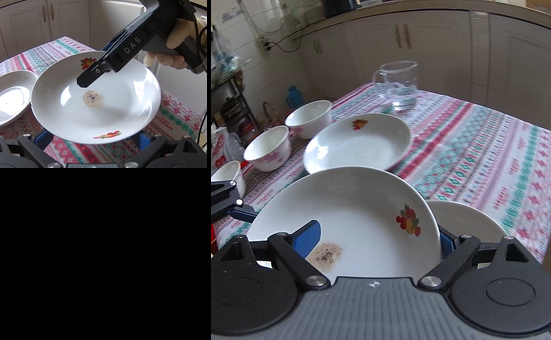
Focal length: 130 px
Compute the depth difference, the spot at x=191, y=87 minus the stained plate seen at x=96, y=99. Answer: roughly 46.9 centimeters
Check which of the spot at x=187, y=121 and the spot at x=167, y=13 is farther from the camera. Answer: the spot at x=187, y=121
Give me the range from the camera to the spot at x=177, y=87. Answer: roughly 73.0 centimeters
